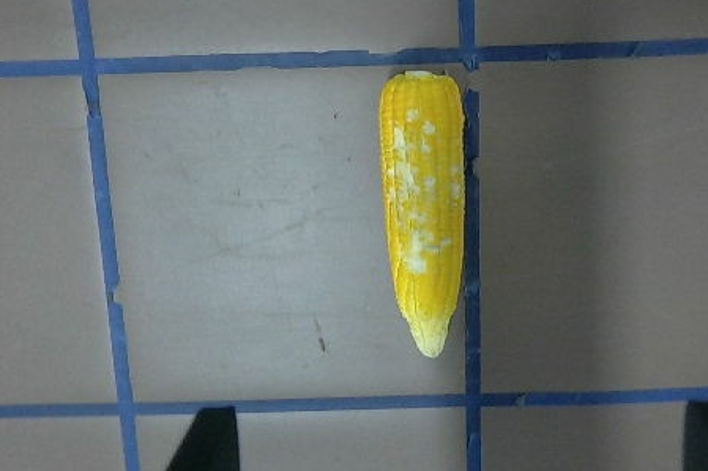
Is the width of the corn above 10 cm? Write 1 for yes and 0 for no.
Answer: 0
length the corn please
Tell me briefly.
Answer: Around 17.6 cm, longest side.
